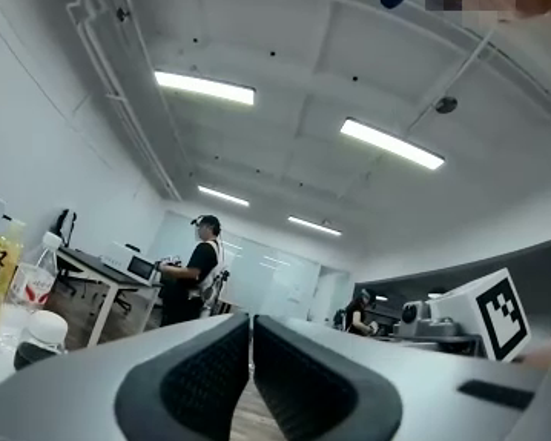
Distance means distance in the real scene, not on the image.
The spot at (125, 145) and the spot at (71, 142) sit about 1.21 m from each other.
As far as I can tell, the spot at (71, 142) is 2.35 m from the camera.
From the viewpoint of this photo, the spot at (125, 145) is 3.52 m away.
Measured from the camera, the spot at (315, 298) is 5.37 m away.
The depth of the spot at (310, 34) is 2.05 m.
